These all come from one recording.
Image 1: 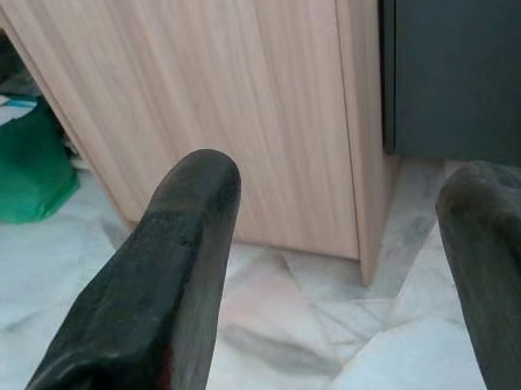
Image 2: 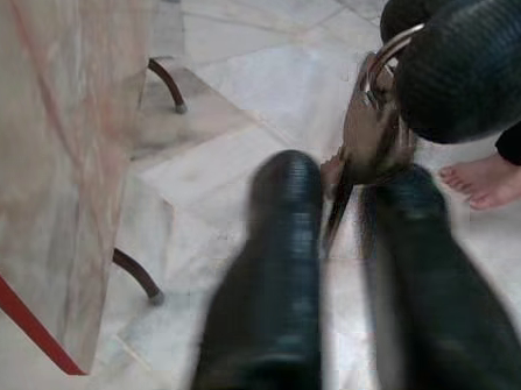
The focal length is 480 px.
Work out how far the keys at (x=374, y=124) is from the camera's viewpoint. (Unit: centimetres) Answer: ~8.5 centimeters
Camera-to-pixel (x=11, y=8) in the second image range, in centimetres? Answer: ~30.4 centimeters
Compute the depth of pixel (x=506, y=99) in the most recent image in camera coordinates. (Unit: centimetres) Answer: ~6.3 centimeters
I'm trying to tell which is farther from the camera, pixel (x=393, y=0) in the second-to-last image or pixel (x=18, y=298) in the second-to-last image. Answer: pixel (x=18, y=298) in the second-to-last image
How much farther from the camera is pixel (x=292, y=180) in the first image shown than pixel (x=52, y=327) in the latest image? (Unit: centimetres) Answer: 40.0 centimeters
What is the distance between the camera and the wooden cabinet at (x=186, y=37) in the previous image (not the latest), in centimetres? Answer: ~66.2 centimeters
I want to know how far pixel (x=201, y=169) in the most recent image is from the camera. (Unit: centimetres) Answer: ~103.2 centimeters
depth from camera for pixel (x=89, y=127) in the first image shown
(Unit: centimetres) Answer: ~89.7 centimeters
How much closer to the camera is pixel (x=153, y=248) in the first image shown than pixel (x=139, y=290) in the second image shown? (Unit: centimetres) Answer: 80.9 centimeters
